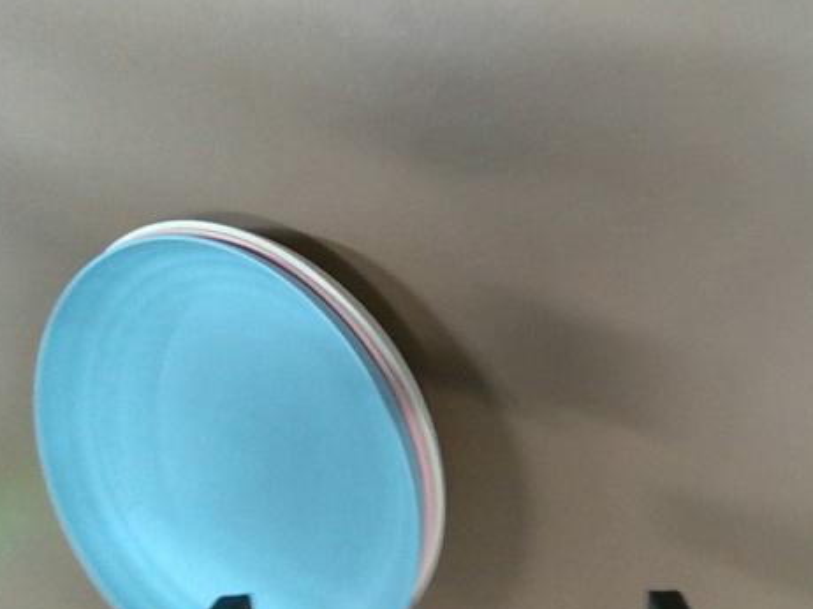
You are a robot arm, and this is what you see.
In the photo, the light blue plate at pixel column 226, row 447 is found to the left of the gripper.
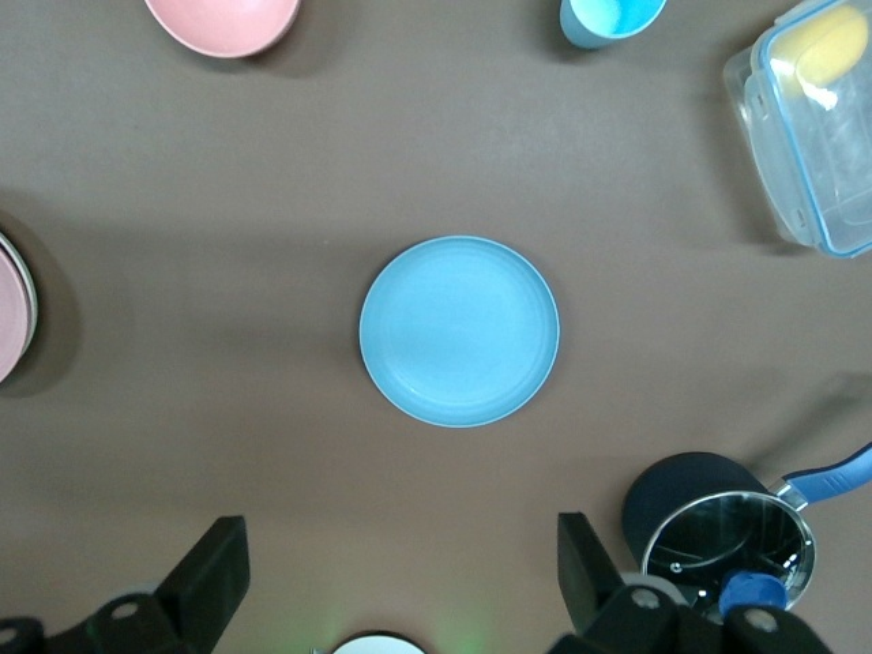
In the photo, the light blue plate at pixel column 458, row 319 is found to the right of the gripper.
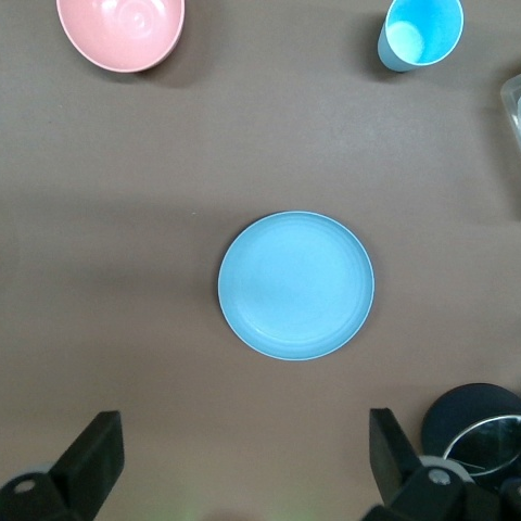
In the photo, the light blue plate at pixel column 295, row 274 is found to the right of the gripper.
